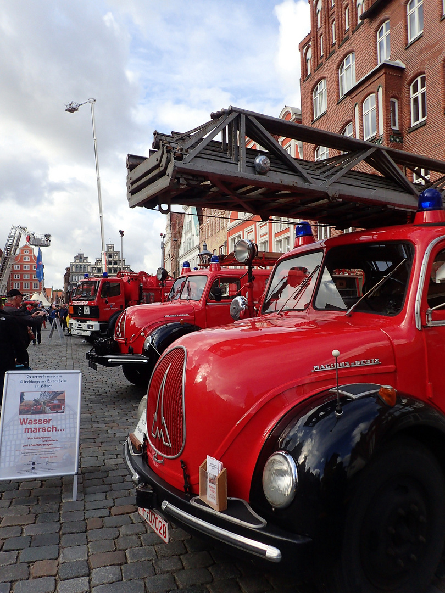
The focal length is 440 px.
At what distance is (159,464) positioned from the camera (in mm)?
2834

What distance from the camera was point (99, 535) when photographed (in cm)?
326

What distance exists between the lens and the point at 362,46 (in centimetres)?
2069

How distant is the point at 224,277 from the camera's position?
867cm

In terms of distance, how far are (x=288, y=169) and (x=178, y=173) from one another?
109cm

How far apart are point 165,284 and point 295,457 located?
1759 centimetres

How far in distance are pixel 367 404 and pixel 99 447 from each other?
3.91 m

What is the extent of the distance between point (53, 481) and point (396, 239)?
153 inches

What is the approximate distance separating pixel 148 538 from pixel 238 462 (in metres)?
1.36

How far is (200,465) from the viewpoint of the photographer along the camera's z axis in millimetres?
2428

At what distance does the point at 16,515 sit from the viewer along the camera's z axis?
359 cm

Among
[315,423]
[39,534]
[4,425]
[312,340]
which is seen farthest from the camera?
[4,425]

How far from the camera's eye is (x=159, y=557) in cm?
295

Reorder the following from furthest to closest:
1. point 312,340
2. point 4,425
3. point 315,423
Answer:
point 4,425 > point 312,340 > point 315,423

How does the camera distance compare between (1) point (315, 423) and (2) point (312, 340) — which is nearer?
(1) point (315, 423)

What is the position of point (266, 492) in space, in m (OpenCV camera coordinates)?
(0.22, 0.96, 2.14)

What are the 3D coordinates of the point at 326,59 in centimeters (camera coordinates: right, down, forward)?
(558, -1270, 2356)

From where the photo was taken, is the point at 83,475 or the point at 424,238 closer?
the point at 424,238

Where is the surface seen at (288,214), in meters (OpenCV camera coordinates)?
(0.67, -0.84, 4.47)

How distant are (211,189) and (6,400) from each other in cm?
258

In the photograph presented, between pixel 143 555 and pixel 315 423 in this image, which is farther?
pixel 143 555

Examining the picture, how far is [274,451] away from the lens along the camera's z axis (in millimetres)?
2230

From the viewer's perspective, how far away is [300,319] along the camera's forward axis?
11.3 feet
